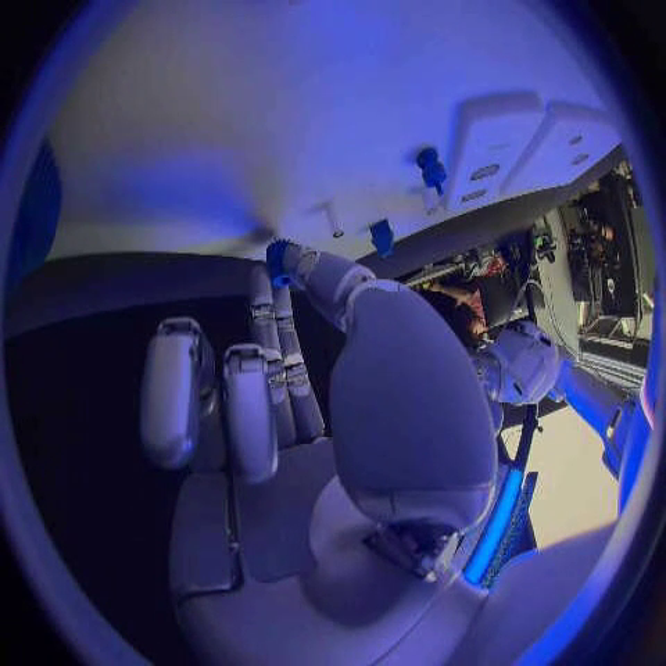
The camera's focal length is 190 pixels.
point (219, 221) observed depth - 9cm
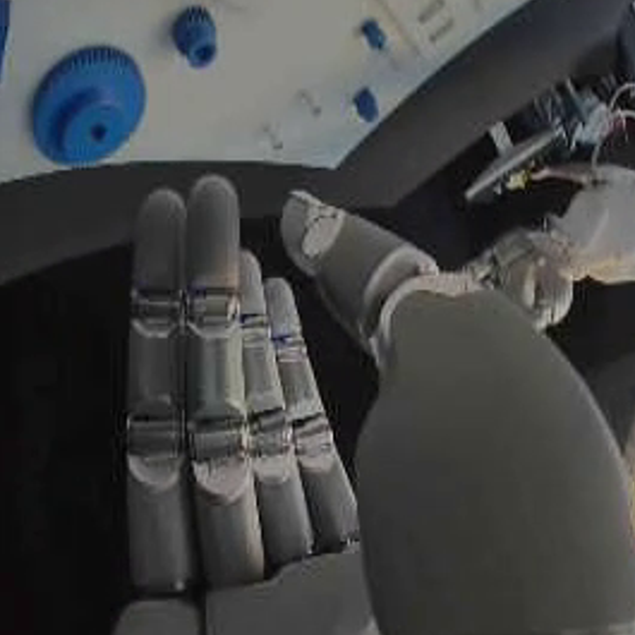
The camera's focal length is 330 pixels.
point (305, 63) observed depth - 22cm
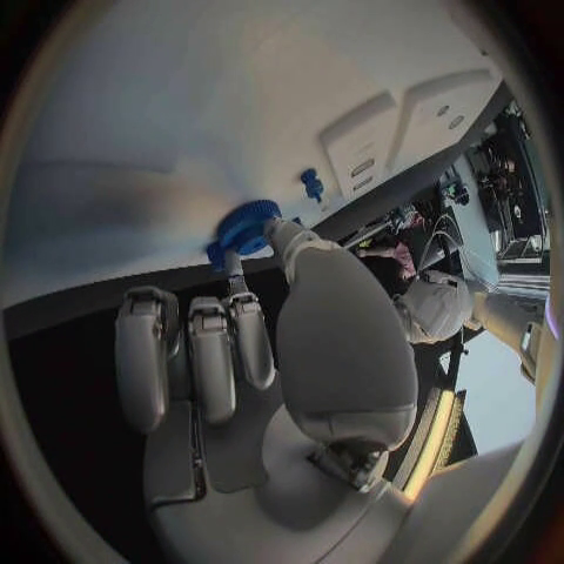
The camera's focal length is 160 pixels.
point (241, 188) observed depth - 10cm
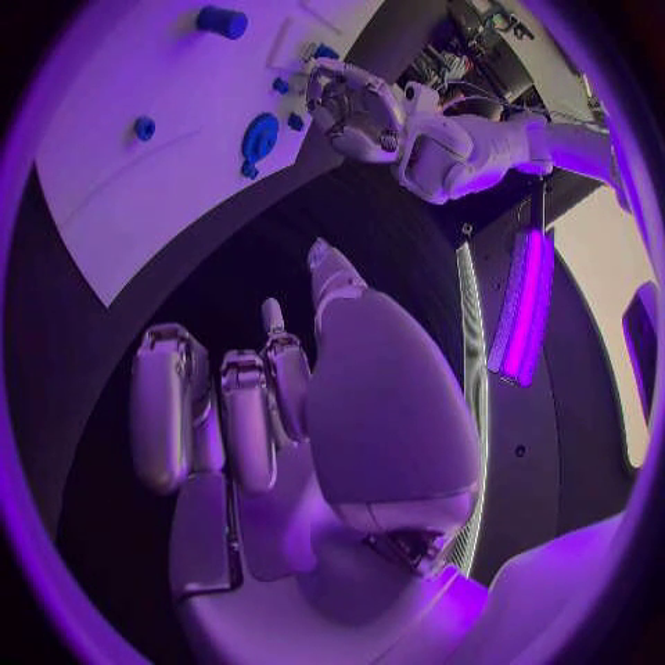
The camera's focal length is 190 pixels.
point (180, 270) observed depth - 25cm
